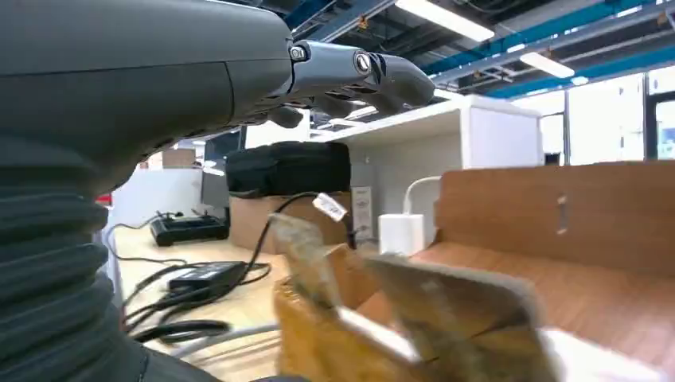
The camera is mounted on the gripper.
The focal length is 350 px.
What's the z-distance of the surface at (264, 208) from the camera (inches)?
Around 30.2in.
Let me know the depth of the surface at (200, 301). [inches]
Approximately 16.5in.
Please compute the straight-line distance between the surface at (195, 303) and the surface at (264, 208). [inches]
roughly 14.5in
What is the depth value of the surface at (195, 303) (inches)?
I'd estimate 16.3in.
